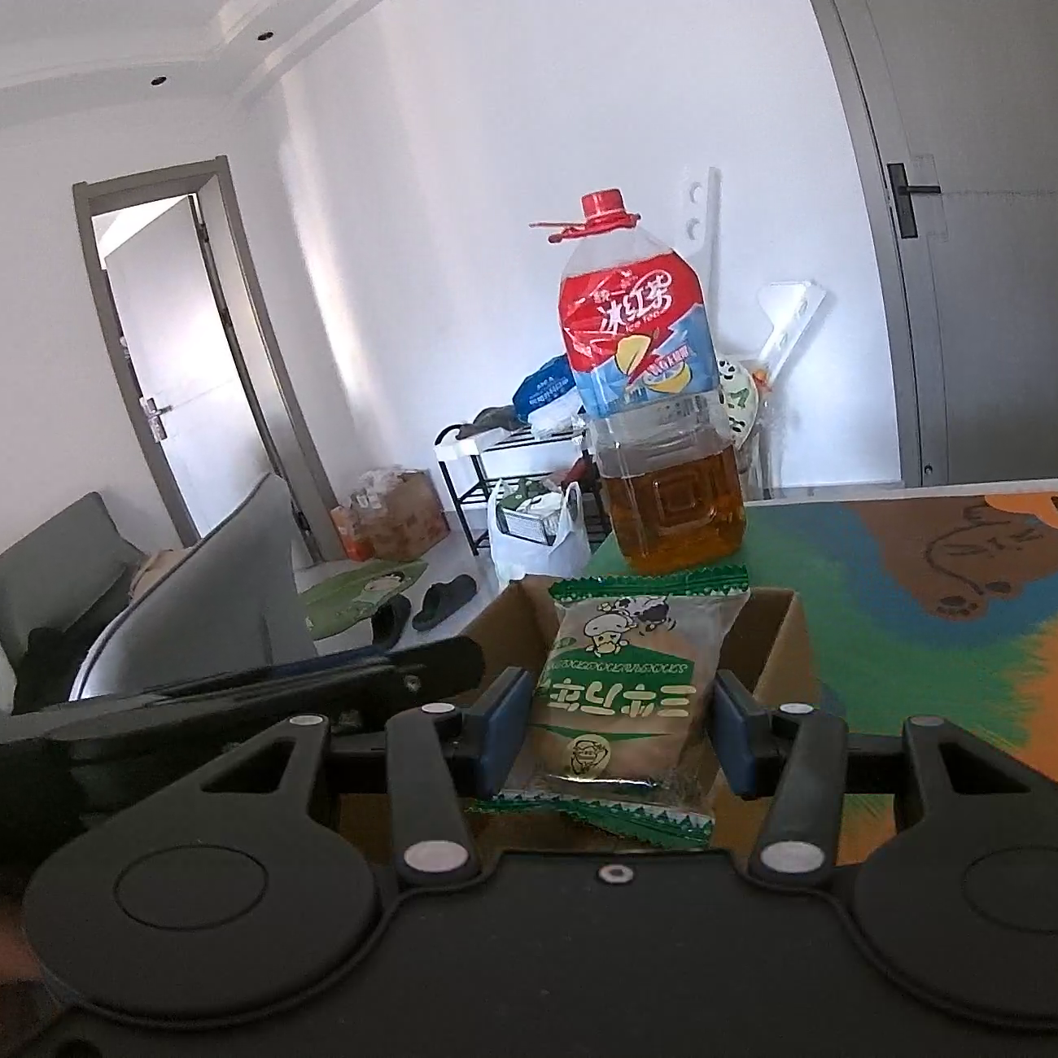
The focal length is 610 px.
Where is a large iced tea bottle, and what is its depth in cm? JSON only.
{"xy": [632, 313], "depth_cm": 40.7}
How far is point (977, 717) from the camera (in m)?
0.273
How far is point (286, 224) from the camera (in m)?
2.182
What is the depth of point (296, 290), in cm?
229.9
